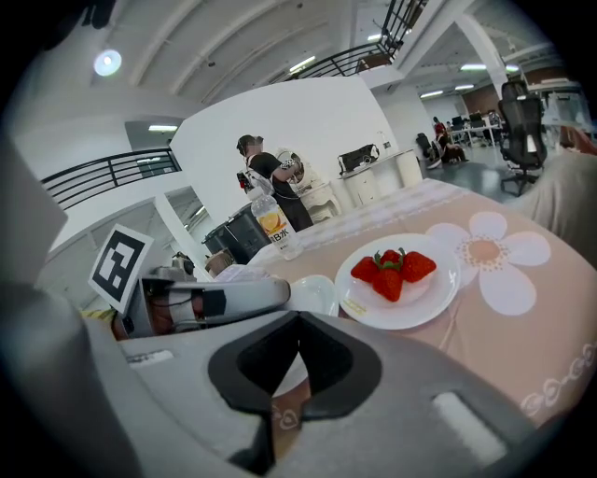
How far does the spot at pixel (181, 189) lie from the point of view of this shot? Tell me briefly.
The z-distance from the camera to the spot at pixel (181, 189) is 2.56m.
How far into the scene is the spot at pixel (264, 291), counting from the camera? Tell me briefly.
The depth of the spot at pixel (264, 291) is 0.12m.
Quick one: depth of the spot at pixel (207, 140)? Tell me briefly.
Along the camera's viewing axis, the spot at pixel (207, 140) is 2.18m out.
